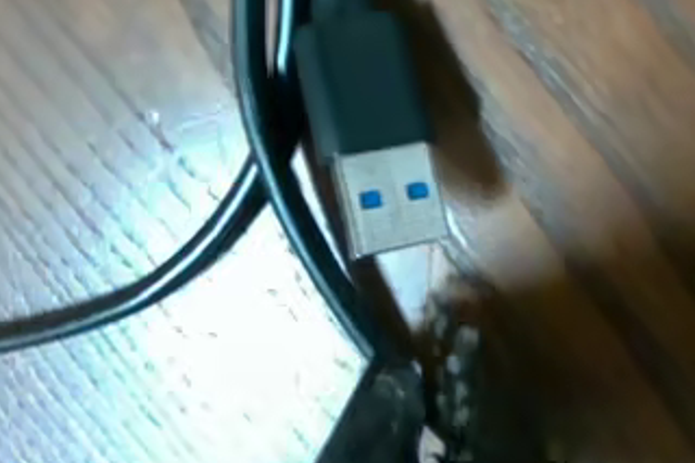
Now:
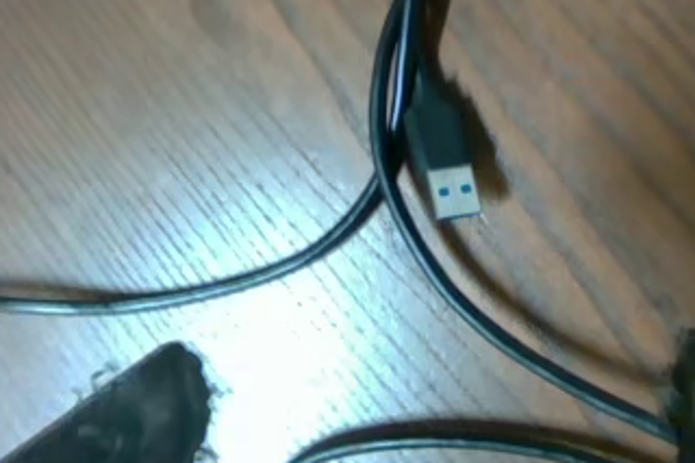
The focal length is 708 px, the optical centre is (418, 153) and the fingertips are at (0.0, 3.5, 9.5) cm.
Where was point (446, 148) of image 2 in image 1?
[378, 110]
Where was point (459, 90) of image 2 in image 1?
out of view
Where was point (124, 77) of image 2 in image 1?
out of view
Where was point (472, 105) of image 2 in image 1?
[434, 18]
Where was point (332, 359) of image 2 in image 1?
[208, 460]
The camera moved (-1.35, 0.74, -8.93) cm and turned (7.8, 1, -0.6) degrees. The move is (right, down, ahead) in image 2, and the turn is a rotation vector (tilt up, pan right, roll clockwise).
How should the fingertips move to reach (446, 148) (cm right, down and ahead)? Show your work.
Same point in image 1: (378, 110)
Lens distortion: small
Corrected for the turn = (378, 110) rotated by (-7.8, -1, 0.6) degrees = (365, 206)
Parallax in x = 365 − 446 = -81 px
Pixels from centre = 365 − 418 = -53 px
Depth = (focal length × move right − pixels from centre × move ahead) ÷ parallax = (708 × (-1.35) − (-53) × (-8.93)) ÷ (-81) = (-955.8 − 473.29) ÷ (-81) = -1429.09 ÷ (-81) = 17.6 cm
Right of the camera = (x − centre x) × depth ÷ focal length = (446 − 418) × 17.6 ÷ 708 = 0.7 cm
Down from the camera = (y − centre y) × depth ÷ focal length = (148 − 153) × 17.6 ÷ 708 = -0.1 cm
Offset = (right, down, depth) − fingertips = (0.7, -0.1, 17.6) − (0.0, 3.5, 9.5) = (0.7, -3.6, 8.1) cm
Is that point where the fingertips would close? no
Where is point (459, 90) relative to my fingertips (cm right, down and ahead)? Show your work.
Same point in image 1: out of view, so can't triangulate
Depth by eye ≈ 18.7 cm
Right of the camera = (x − centre x) × depth ÷ focal length = (459 − 418) × 18.7 ÷ 708 = 1.1 cm
Down from the camera = (y − centre y) × depth ÷ focal length = (90 − 153) × 18.7 ÷ 708 = -1.7 cm
Offset = (right, down, depth) − fingertips = (1.1, -1.7, 18.7) − (0.0, 3.5, 9.5) = (1.1, -5.2, 9.2) cm
Is that point where the fingertips would close? no
